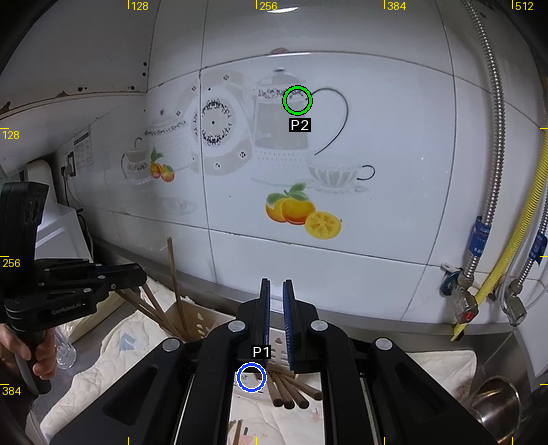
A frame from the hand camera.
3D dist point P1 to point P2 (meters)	0.33
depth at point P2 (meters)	0.20
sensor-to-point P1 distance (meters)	0.21
